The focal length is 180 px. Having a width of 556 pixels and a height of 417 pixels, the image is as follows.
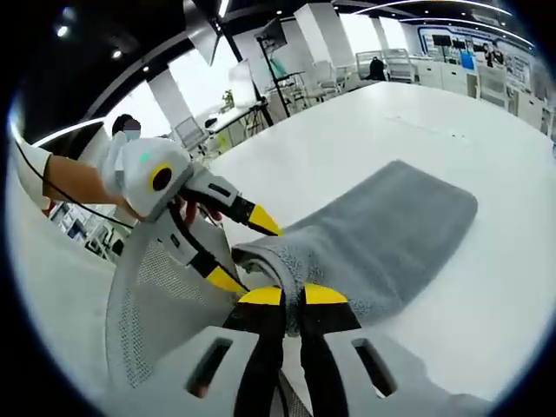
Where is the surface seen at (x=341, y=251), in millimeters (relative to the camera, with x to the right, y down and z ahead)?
(76, 68, 245)

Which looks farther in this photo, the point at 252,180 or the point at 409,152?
the point at 252,180

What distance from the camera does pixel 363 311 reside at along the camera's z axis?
16.8 centimetres

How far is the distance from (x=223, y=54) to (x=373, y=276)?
16.500 feet

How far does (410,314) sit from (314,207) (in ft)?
0.786

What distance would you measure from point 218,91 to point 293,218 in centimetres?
455.7

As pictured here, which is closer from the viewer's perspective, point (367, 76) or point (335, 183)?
point (335, 183)

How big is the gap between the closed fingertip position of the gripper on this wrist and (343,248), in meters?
0.139

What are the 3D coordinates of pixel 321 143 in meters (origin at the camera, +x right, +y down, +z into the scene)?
(0.096, -0.171, 0.508)

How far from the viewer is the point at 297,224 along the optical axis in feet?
1.038

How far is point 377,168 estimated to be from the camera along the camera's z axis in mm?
345

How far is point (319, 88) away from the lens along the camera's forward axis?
2782 mm

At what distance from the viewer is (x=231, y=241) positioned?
1.141 ft

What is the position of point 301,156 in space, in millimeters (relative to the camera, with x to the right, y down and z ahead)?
(37, -126, 491)

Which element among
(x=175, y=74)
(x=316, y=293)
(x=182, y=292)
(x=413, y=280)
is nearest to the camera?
(x=316, y=293)

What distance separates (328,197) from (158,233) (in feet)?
0.921

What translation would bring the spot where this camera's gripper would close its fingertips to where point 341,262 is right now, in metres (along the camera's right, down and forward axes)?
(0.061, 0.025, 0.102)

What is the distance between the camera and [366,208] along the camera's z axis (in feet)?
0.938

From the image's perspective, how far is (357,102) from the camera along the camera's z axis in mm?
700

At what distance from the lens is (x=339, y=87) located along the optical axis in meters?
3.064

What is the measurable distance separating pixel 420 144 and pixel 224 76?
182.26 inches

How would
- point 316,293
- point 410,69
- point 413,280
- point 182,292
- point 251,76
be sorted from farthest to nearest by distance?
point 410,69, point 251,76, point 182,292, point 413,280, point 316,293

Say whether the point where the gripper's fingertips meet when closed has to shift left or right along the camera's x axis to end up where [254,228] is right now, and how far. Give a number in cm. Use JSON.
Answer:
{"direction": "left", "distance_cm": 4.8}

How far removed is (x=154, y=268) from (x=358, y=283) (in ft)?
0.956

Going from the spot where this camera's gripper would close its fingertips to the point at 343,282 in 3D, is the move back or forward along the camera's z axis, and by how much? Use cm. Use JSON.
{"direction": "forward", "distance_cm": 7.5}

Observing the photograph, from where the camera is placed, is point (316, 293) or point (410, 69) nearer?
point (316, 293)

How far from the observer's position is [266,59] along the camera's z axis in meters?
1.548
